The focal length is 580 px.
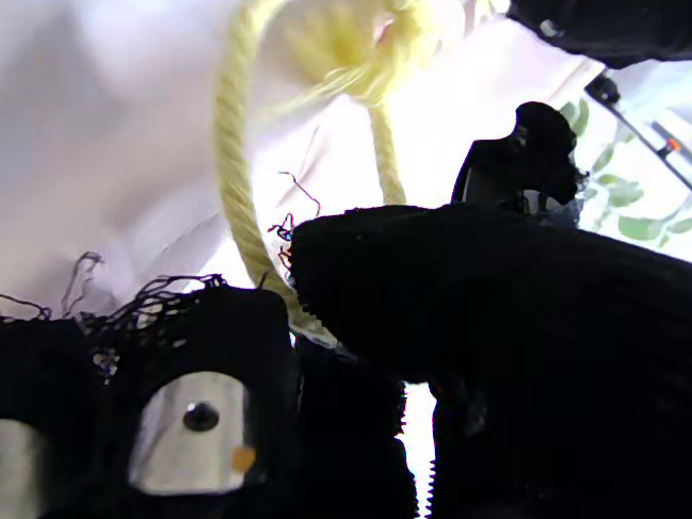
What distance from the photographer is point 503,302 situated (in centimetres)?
7.5

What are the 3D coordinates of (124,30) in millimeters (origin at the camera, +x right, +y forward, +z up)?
(-66, 168, 69)

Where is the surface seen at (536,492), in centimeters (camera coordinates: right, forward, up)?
(2.2, 7.0, -2.7)

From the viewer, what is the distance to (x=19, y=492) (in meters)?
0.070

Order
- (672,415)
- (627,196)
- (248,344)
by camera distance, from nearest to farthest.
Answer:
(672,415)
(248,344)
(627,196)

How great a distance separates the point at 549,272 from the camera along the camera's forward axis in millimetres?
74

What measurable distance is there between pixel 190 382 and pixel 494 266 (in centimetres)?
4.4

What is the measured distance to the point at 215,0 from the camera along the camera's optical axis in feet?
0.607

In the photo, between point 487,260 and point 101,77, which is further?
point 101,77

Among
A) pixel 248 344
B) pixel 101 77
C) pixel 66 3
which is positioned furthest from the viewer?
pixel 101 77

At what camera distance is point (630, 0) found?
0.585 ft

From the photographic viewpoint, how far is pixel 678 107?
2.812m

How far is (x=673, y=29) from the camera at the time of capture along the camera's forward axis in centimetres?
18.1

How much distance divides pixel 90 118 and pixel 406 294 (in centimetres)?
14.8

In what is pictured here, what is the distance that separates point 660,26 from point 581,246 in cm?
14.4

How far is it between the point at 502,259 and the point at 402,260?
1.5 centimetres

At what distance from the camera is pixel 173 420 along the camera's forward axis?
76 mm

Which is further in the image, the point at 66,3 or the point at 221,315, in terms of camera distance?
the point at 66,3

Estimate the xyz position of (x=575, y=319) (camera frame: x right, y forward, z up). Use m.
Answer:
(0.027, 0.069, -0.007)

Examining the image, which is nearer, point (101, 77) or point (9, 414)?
point (9, 414)

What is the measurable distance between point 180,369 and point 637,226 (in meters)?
1.049

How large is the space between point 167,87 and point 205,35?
0.076 feet

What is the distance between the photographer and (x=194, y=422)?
7.6cm
